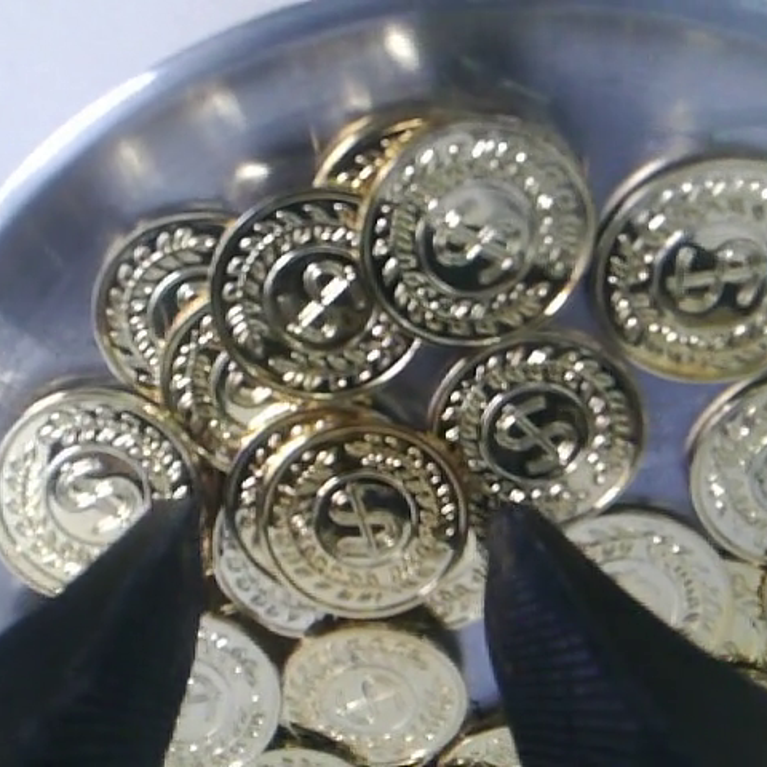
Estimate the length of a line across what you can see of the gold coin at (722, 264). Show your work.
Actual size ≈ 3.2 cm
Edges: (722, 155), (722, 379)
Size in the image = 379 - 155 = 224 px
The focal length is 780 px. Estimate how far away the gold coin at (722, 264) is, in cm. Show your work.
Depth = focal length · actual size / size in the image = 780 · 3.2 / 224 = 11.1 cm
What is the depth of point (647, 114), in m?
0.107
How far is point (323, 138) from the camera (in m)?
0.111
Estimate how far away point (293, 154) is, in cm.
11.1
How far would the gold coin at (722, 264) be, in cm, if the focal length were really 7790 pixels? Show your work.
Depth = focal length · actual size / size in the image = 7790 · 3.2 / 224 = 111.3 cm
